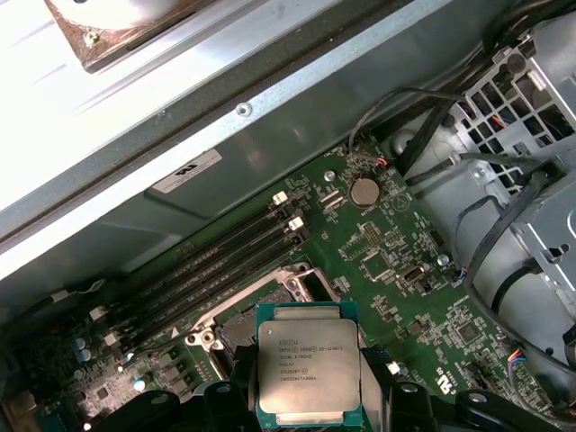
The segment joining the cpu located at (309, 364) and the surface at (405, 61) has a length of 15.1 cm.
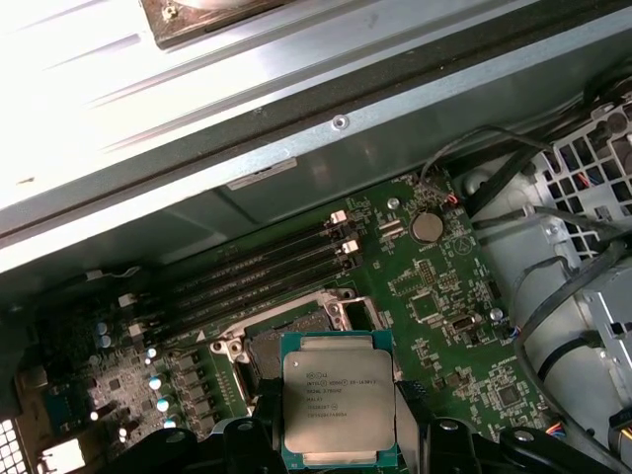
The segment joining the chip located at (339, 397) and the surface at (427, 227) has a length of 15.1 cm.
